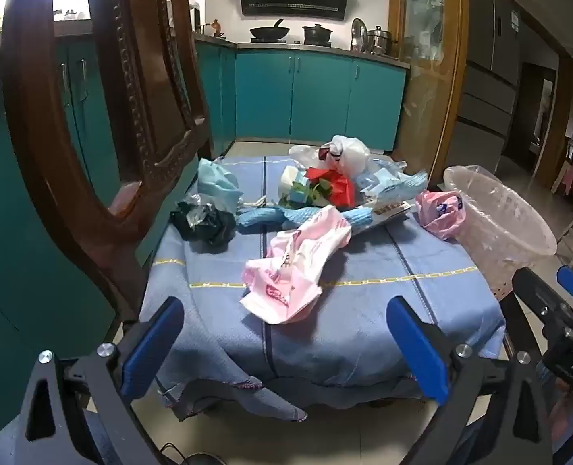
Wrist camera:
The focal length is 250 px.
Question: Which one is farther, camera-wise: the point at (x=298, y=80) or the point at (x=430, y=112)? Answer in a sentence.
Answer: It's the point at (x=298, y=80).

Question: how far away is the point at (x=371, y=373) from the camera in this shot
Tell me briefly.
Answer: Maybe 20.3 centimetres.

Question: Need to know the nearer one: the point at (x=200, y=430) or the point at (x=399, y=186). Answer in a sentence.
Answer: The nearer one is the point at (x=399, y=186).

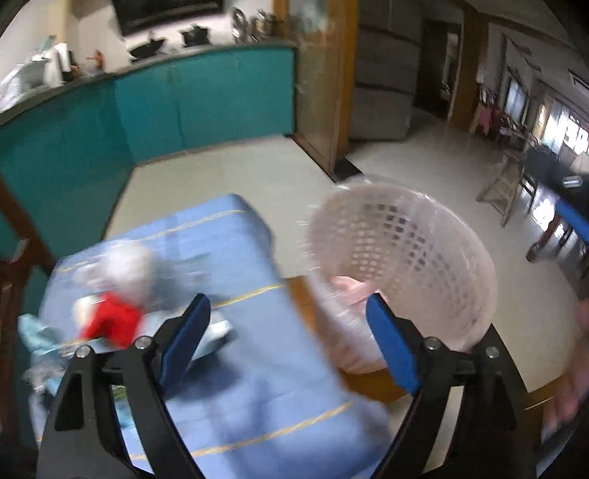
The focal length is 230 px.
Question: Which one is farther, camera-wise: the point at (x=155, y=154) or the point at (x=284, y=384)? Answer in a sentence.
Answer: It's the point at (x=155, y=154).

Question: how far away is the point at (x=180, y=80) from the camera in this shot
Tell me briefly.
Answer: Maybe 112.5 centimetres.

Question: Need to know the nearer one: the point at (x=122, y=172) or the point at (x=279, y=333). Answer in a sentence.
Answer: The nearer one is the point at (x=279, y=333).

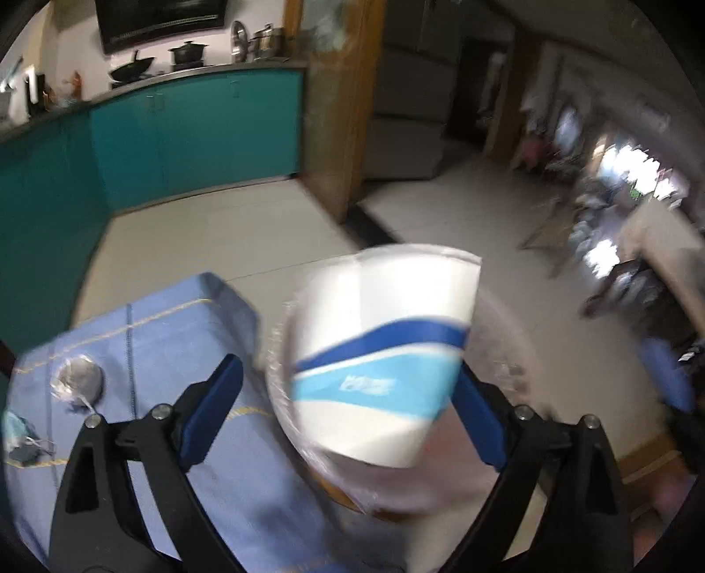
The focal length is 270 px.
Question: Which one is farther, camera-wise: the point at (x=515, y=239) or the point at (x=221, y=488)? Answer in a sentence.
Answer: It's the point at (x=515, y=239).

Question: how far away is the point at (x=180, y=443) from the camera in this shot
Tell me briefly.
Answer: Maybe 6.0 centimetres.

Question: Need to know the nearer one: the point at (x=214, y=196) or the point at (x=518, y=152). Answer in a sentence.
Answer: The nearer one is the point at (x=214, y=196).

